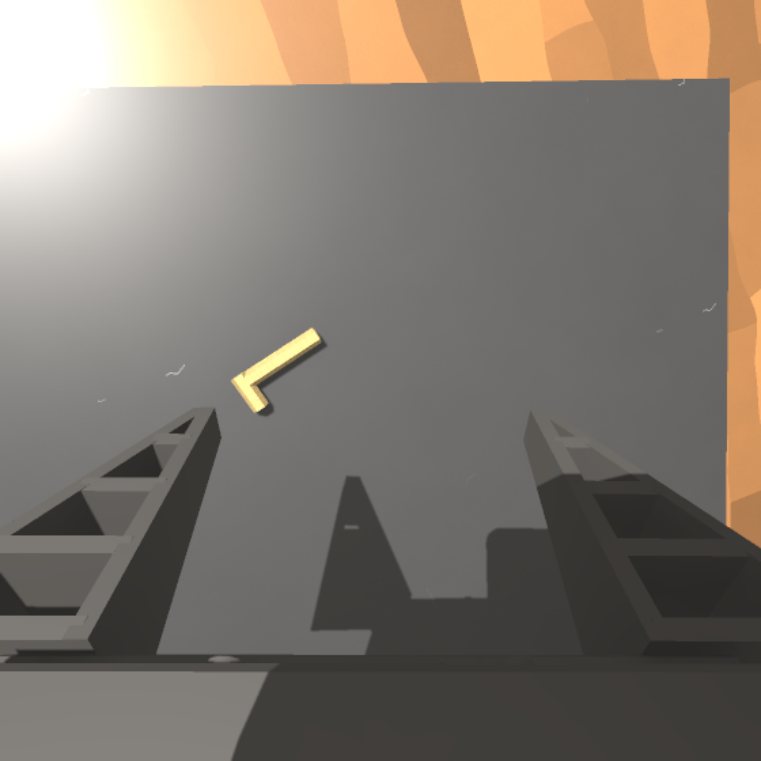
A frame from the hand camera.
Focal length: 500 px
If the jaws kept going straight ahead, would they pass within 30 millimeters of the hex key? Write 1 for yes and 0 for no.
0

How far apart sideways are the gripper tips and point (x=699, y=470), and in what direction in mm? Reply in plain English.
In the left-right direction, point (x=699, y=470) is displaced from the claw by 156 millimeters to the right.

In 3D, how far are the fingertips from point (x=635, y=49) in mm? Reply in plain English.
Measured at the fingertips, my distance to point (x=635, y=49) is 204 millimeters.

